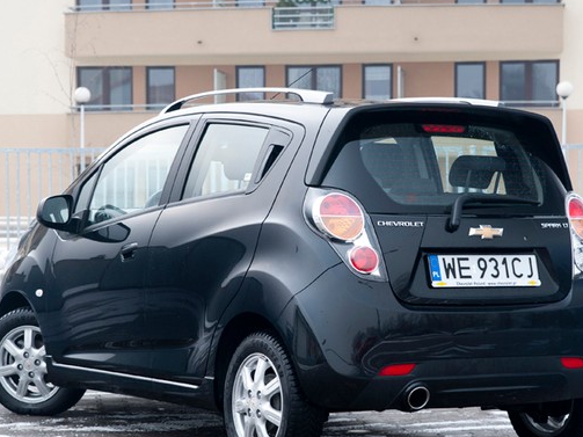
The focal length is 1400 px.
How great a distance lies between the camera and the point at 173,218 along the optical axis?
7.08m

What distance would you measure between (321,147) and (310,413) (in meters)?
1.19

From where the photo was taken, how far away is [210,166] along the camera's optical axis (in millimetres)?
7095

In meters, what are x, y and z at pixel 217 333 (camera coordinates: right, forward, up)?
(-0.35, 6.58, -0.54)

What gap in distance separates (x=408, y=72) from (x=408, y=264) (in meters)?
37.8

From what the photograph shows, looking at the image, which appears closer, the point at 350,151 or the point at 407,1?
the point at 350,151

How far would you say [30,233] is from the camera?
27.7ft

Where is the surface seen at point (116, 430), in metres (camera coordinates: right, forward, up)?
(-0.99, 7.88, -1.20)

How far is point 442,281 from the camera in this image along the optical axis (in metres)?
6.14

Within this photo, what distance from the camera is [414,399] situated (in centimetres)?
603

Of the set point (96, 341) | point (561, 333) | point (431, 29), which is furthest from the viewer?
point (431, 29)

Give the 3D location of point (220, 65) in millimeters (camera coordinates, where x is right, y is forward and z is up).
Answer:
(-2239, 44360, 4845)

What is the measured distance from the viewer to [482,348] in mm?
6112

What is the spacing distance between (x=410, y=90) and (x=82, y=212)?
119 ft

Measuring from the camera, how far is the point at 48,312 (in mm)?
7995

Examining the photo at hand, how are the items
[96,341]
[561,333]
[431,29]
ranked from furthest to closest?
[431,29], [96,341], [561,333]

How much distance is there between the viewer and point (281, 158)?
652 cm

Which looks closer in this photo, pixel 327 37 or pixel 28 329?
pixel 28 329

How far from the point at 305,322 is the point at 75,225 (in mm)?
2318

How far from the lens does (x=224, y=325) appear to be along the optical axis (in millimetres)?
6521

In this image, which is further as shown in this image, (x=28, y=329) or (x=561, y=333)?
(x=28, y=329)

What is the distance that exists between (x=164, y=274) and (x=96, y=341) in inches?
31.1

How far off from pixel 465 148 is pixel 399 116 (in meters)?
0.37
